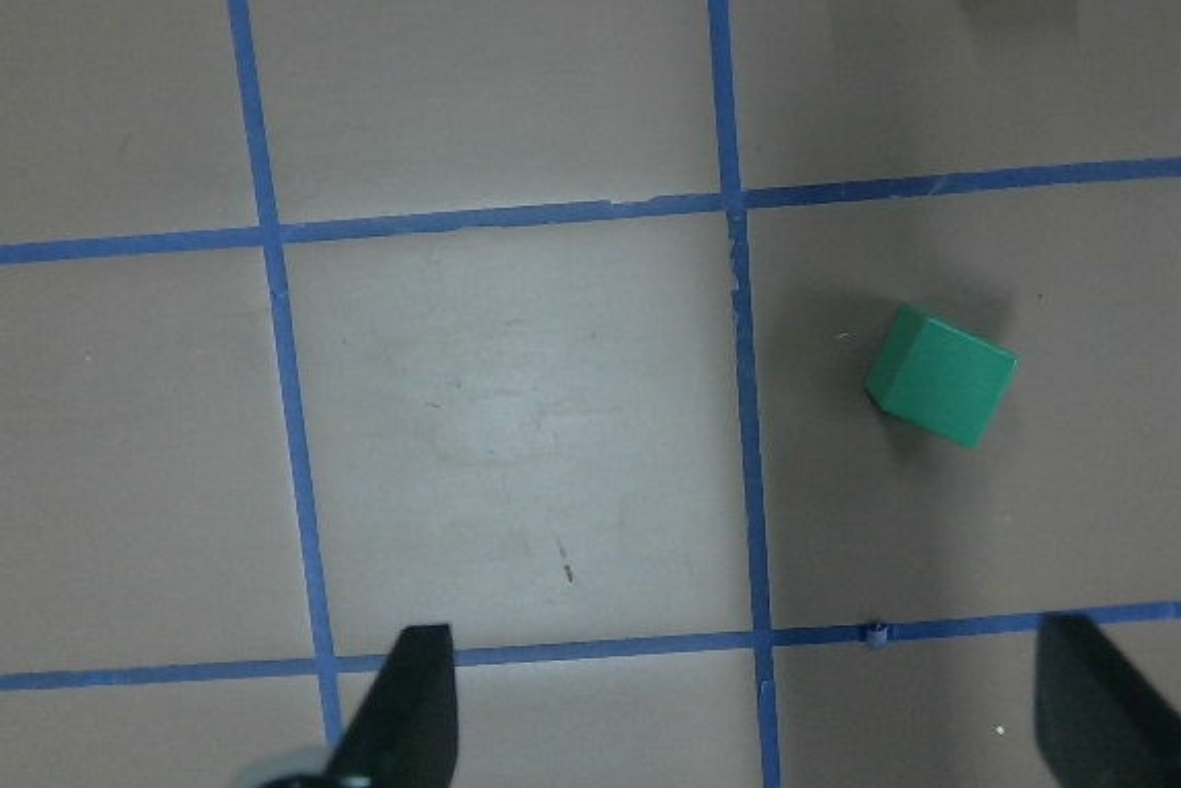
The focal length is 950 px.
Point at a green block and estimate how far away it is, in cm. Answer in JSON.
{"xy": [939, 377], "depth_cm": 44.7}
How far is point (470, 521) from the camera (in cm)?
51.7
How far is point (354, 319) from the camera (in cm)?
50.1
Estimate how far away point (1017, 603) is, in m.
0.518
